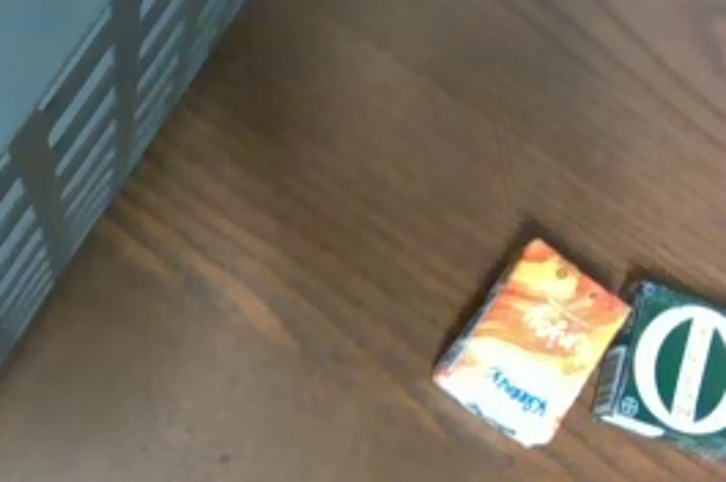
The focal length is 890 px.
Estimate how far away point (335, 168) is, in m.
0.399
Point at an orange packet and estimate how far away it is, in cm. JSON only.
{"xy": [521, 360], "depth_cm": 36.9}
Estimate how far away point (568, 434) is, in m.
0.401
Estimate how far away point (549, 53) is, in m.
0.424
